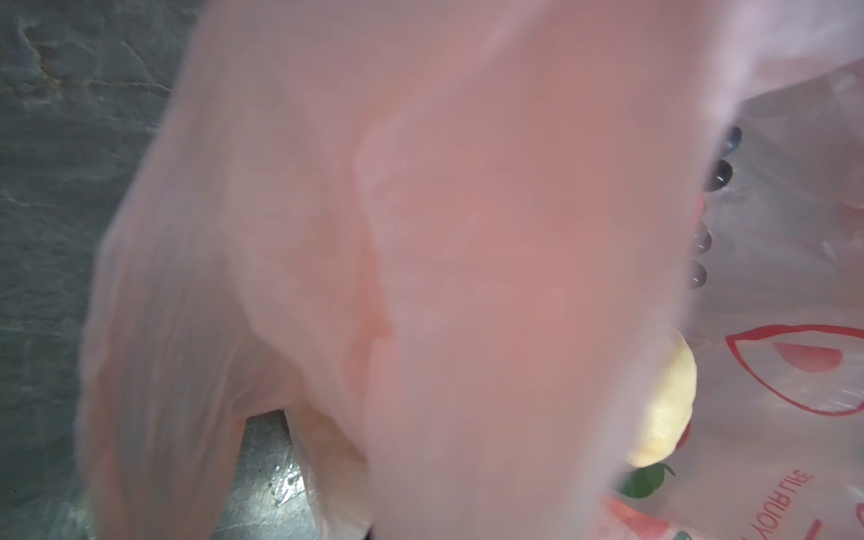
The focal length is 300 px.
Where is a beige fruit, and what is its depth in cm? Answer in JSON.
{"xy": [670, 406], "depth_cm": 13.4}
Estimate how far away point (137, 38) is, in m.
0.096
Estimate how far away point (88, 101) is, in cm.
9.0
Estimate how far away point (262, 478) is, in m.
0.107
